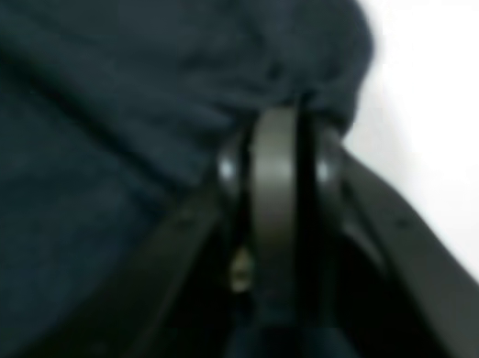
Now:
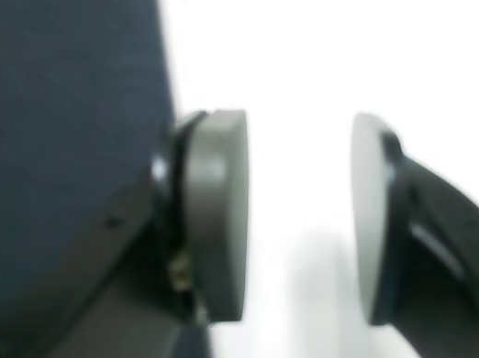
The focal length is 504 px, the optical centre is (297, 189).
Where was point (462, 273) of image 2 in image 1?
on the gripper
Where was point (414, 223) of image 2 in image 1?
on the gripper
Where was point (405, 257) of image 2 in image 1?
on the gripper
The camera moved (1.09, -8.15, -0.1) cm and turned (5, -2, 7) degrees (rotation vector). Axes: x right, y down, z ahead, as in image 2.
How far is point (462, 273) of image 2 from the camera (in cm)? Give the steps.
Match in image 1: it moves with the camera, so can't triangulate
Estimated depth ≈ 7.3 cm
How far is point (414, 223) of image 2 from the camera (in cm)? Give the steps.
Match in image 1: it moves with the camera, so can't triangulate
Estimated depth ≈ 8.6 cm
